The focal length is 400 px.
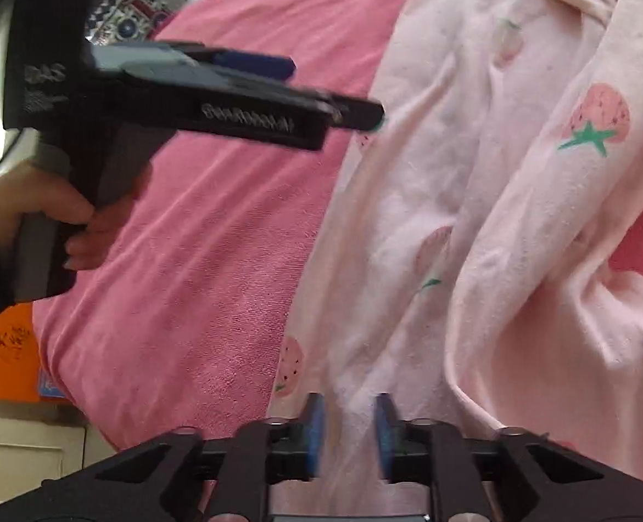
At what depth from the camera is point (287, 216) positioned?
0.231 m

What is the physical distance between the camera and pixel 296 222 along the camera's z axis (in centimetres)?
22.6

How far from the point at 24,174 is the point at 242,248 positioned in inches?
5.26

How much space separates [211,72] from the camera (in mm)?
143

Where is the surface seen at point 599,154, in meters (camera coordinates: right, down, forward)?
(0.102, -0.043, 0.124)

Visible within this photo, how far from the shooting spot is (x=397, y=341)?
0.163 metres

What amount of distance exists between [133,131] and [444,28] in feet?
0.611

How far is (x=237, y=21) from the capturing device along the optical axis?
367 millimetres

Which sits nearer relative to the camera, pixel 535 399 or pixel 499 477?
pixel 499 477

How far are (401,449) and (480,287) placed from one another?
7.5 centimetres

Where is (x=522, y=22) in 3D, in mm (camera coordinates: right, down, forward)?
(114, -146, 191)

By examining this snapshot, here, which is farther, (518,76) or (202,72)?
(518,76)

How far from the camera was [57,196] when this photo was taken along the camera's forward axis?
15.4 centimetres

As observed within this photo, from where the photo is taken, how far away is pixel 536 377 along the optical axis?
124mm

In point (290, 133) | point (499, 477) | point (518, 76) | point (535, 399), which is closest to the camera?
point (499, 477)

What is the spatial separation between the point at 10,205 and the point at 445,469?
0.204m

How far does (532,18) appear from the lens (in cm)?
18.9

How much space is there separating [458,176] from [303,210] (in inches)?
3.42

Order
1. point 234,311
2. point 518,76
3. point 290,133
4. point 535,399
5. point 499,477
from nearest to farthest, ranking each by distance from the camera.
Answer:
point 499,477, point 535,399, point 290,133, point 518,76, point 234,311

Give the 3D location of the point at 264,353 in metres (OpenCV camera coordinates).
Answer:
(-0.030, 0.048, 0.208)

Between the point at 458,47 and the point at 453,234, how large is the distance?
0.121 meters

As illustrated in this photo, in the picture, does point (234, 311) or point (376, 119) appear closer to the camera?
point (376, 119)

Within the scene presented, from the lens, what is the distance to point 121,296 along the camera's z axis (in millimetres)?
292
